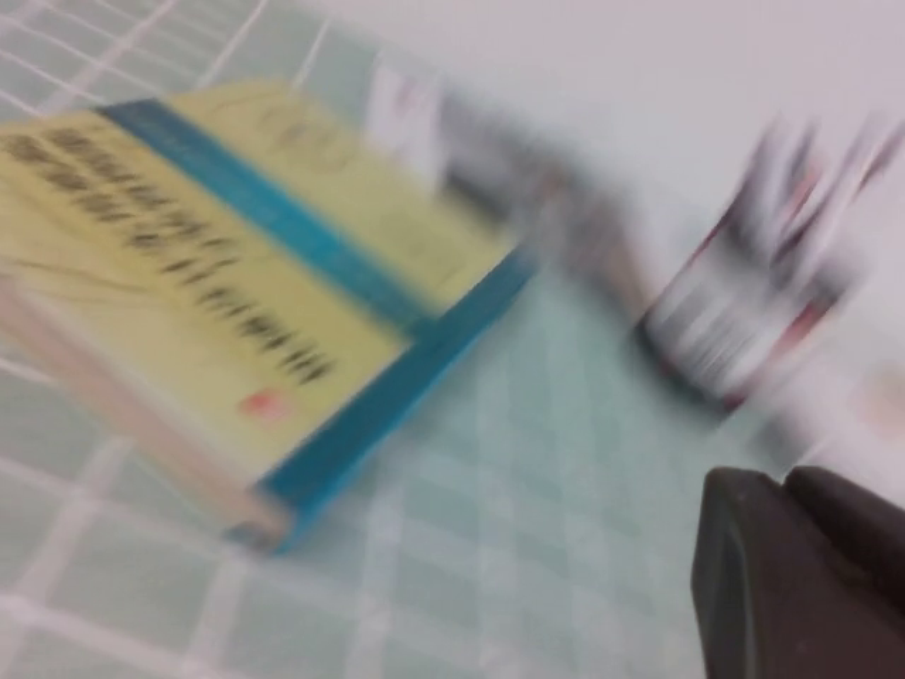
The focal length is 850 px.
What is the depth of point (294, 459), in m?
0.284
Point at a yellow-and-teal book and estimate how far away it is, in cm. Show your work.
Pixel: (241, 283)
Edge pixels: (59, 114), (405, 415)
Span in the image = √((405 - 59)² + (415 - 114)²) = 459 px
True span ≈ 19.8 cm
Distance = focal length · true span / span in the image = 850 · 19.8 / 459 = 36.7 cm
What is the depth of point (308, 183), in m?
0.453
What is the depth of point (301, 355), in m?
0.331
